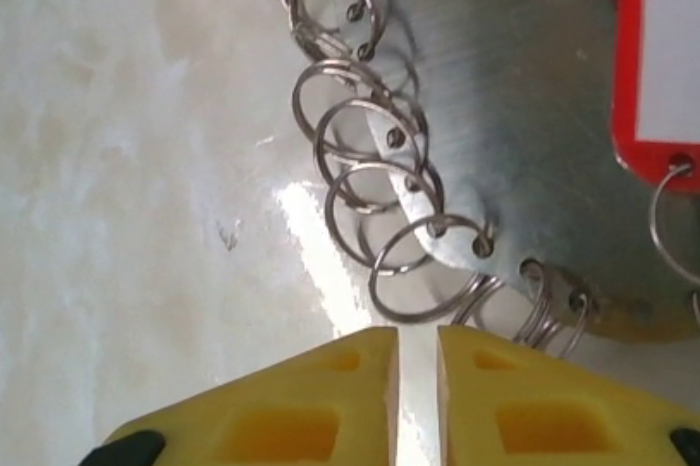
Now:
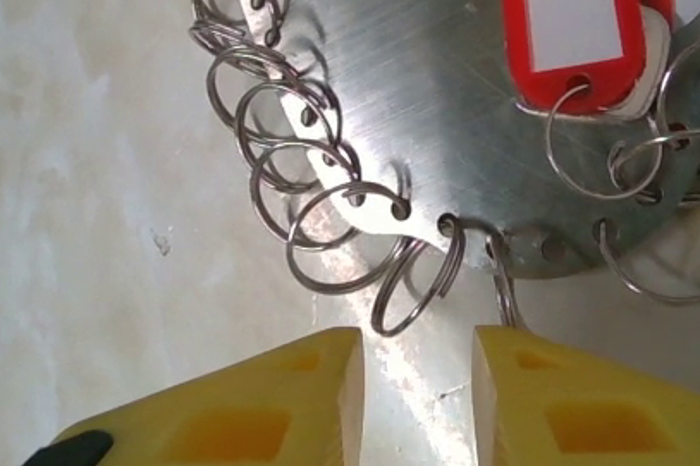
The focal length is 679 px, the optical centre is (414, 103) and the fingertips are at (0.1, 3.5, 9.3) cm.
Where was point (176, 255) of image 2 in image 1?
[241, 250]
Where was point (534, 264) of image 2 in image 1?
[621, 324]
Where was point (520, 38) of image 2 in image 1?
[628, 103]
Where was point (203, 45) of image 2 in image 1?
[293, 48]
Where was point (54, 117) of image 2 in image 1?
[124, 96]
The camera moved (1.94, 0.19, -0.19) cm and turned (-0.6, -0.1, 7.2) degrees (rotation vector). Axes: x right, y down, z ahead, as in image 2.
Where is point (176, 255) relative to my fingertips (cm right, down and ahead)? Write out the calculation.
In image 1: (241, 250)
Lens distortion: small
Without the rotation = (241, 250) rotated by (0.6, 0.1, -7.2) degrees = (262, 263)
Parallax in x = 262 − 176 = 86 px
Pixels from centre = 262 − 414 = -152 px
Depth = (focal length × move right − pixels from centre × move ahead) ÷ parallax = (679 × 1.94 − (-152) × (-0.19)) ÷ 86 = (1317.26 − 28.88) ÷ 86 = 1288.38 ÷ 86 = 15.0 cm
Right of the camera = (x − centre x) × depth ÷ focal length = (176 − 414) × 15.0 ÷ 679 = -5.3 cm
Down from the camera = (y − centre y) × depth ÷ focal length = (255 − 103) × 15.0 ÷ 679 = 3.4 cm
From the fingertips = (right, down, depth) − fingertips = (-5.3, 3.4, 15.0) − (0.1, 3.5, 9.3) = (-5.4, -0.1, 5.7) cm
Would the fingertips close on that exact spot? no
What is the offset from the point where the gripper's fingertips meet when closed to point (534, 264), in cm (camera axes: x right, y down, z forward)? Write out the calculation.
In image 1: (621, 324)
Lens distortion: small
Without the rotation = (621, 324) rotated by (0.6, 0.1, -7.2) degrees = (647, 289)
Parallax in x = 647 − 534 = 113 px
Pixels from centre = 647 − 414 = 233 px
Depth = (focal length × move right − pixels from centre × move ahead) ÷ parallax = (679 × 1.94 − 233 × (-0.19)) ÷ 113 = (1317.26 − (-44.27)) ÷ 113 = 1361.53 ÷ 113 = 12.0 cm
Right of the camera = (x − centre x) × depth ÷ focal length = (534 − 414) × 12.0 ÷ 679 = 2.1 cm
Down from the camera = (y − centre y) × depth ÷ focal length = (264 − 103) × 12.0 ÷ 679 = 2.8 cm
From the fingertips = (right, down, depth) − fingertips = (2.1, 2.8, 12.0) − (0.1, 3.5, 9.3) = (2.0, -0.7, 2.7) cm
Would the fingertips close on that exact spot? no
